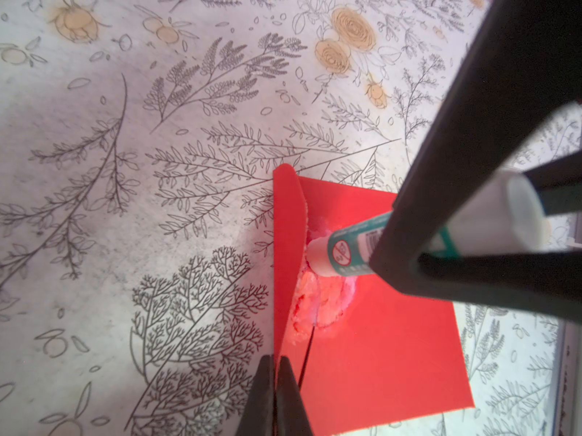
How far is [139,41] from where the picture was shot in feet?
0.39

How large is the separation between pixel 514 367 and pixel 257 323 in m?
0.16

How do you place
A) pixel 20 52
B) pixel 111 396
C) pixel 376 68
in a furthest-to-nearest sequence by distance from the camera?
pixel 376 68 > pixel 20 52 > pixel 111 396

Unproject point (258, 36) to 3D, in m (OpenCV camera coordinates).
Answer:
(-0.020, -0.102, 0.149)

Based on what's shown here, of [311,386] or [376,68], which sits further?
[376,68]

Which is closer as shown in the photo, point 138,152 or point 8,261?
point 8,261

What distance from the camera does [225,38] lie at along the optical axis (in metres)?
0.14

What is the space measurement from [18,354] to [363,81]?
0.695 ft

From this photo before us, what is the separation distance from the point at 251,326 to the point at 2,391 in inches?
3.03

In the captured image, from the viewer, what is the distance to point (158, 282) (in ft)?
0.30

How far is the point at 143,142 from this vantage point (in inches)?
4.13

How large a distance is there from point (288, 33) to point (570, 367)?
27.7 centimetres

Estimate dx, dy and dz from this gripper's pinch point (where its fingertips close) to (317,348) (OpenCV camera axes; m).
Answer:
(0.015, -0.001, 0.010)

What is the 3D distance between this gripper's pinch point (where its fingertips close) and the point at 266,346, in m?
0.009

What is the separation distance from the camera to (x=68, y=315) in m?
0.08

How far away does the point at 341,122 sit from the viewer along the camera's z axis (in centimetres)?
15.3

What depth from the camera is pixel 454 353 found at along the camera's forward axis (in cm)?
13.2

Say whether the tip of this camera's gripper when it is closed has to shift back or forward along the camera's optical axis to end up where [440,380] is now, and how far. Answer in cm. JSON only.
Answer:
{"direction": "forward", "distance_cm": 3.1}

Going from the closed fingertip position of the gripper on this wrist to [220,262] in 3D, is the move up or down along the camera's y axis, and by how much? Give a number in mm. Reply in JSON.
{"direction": "up", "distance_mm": 35}

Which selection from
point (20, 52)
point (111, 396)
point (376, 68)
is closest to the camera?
point (111, 396)

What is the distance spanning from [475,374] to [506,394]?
2.5 centimetres

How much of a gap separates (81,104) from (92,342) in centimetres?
8.9

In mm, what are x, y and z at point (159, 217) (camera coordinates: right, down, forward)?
(-54, 0, 99)

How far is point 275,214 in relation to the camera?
0.12 meters

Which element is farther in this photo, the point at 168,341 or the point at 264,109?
the point at 264,109

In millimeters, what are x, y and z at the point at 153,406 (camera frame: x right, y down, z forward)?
(-47, 61, 79)

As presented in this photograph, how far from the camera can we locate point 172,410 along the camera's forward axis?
0.266 ft
